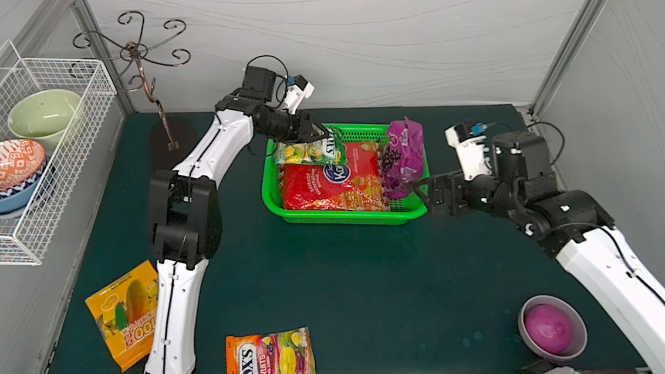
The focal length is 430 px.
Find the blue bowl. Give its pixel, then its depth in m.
(13, 197), 0.582 m
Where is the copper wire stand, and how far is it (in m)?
(132, 52), 0.904 m
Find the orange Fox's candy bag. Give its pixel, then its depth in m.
(262, 368), 0.781 m
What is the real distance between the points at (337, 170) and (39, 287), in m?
0.653
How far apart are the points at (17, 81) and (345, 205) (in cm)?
66.4
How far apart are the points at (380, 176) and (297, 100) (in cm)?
26.6
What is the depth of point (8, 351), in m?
0.774
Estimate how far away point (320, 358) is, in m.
0.813
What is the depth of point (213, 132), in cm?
69.7
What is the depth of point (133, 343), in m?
0.772
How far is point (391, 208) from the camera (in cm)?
93.7
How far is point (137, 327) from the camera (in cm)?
79.3
